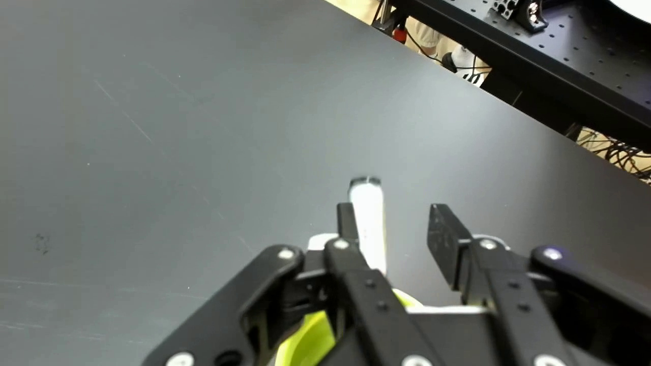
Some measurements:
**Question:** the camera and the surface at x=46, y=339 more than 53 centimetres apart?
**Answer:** no

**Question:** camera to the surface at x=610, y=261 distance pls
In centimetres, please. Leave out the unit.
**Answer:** 31.5

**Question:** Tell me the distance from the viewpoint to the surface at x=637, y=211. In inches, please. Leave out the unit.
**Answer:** 13.7

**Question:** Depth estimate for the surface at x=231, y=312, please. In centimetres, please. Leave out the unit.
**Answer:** 9.2

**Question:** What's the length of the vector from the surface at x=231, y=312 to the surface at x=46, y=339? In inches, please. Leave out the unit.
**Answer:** 9.3

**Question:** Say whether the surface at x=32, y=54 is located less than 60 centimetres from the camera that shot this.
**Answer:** yes

